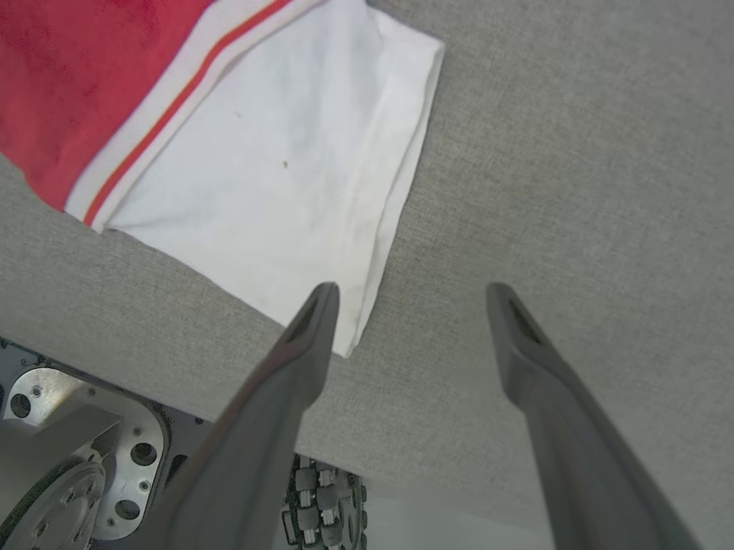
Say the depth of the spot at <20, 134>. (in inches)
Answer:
6.4
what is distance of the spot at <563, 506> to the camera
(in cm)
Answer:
5.9
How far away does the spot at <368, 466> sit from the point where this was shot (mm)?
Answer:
193
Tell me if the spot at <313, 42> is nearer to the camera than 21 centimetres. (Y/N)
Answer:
Y
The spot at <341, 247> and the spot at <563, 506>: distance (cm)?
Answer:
12.3
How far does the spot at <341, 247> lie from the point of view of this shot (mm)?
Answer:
161
